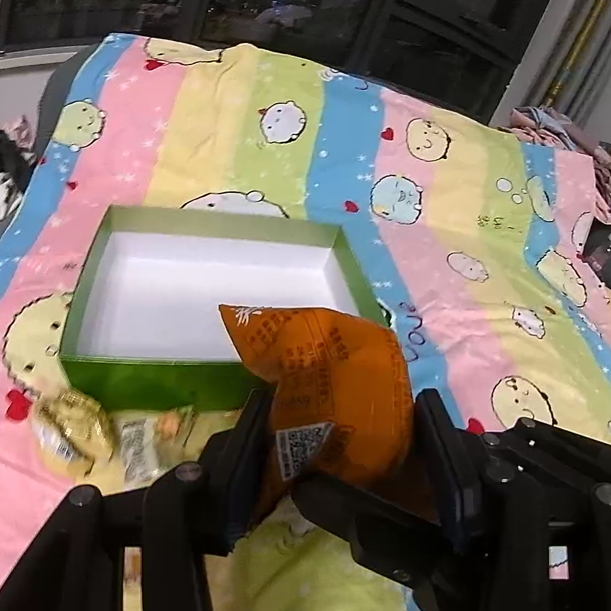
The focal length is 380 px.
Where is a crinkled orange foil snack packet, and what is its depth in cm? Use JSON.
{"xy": [343, 401], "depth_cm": 10.2}
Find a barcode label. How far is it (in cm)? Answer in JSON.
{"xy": [299, 443], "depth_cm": 9.6}
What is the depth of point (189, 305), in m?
0.372
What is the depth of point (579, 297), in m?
0.751
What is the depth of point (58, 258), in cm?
33.1
